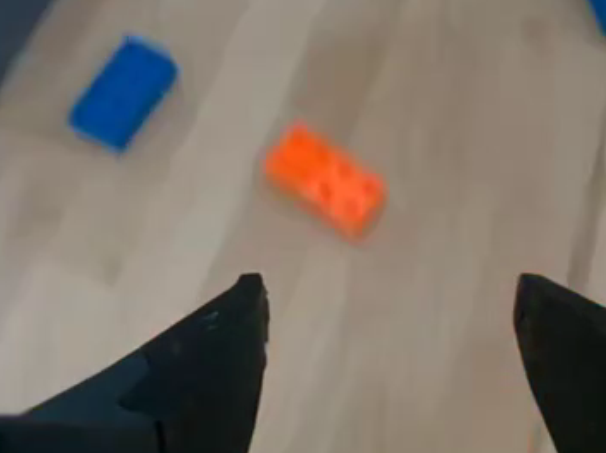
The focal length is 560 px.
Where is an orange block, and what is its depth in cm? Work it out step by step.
Position in the image: (321, 182)
Endpoints: (274, 144), (377, 215)
Apparent size = √((377 - 274)² + (215 - 144)²) = 125 px
Real size ≈ 6.9 cm
Depth = focal length × real size / apparent size = 560 × 6.9 / 125 = 30.9 cm
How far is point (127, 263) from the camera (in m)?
0.31
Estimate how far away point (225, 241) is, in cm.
31.2
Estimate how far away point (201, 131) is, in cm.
33.6
